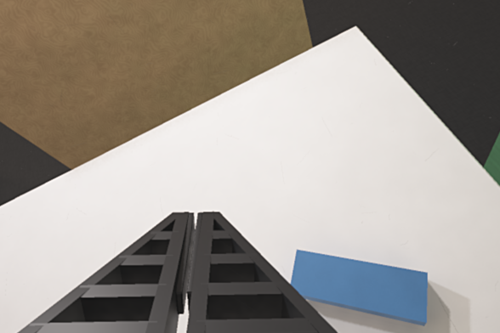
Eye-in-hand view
Query: If the gripper moves 67 millimetres in the direction it points, is it still short of the block, or not?
Result: Yes.
Query: After a 100 millimetres push forward along its pointing axis, is the end effector still shy of point column 110, row 244?
Result: Yes.
Query: gripper has to go right for the block?
Result: Yes.
Query: Tell me the horizontal and vertical moves to align the end effector with point column 476, row 321.
Result: Right: 199 millimetres, then down: 185 millimetres.
